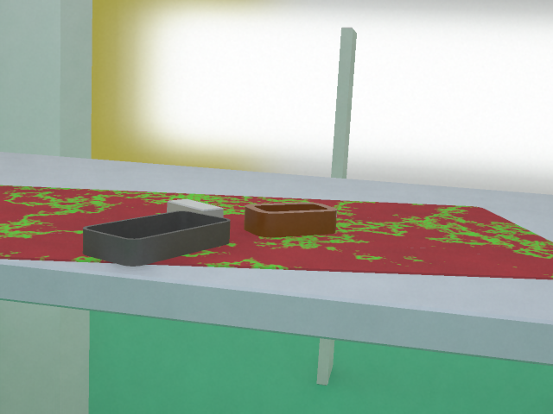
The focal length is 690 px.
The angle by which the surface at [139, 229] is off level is 90 degrees.
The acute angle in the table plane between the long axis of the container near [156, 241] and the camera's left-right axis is 56 degrees.
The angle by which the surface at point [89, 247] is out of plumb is 0 degrees.
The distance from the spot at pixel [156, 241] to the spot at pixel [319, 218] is 17.2 cm.
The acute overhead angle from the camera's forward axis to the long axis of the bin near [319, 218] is 61 degrees.
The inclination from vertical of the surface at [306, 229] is 0 degrees.
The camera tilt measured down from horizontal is 10 degrees.
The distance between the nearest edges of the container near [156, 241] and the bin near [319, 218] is 3.6 cm.
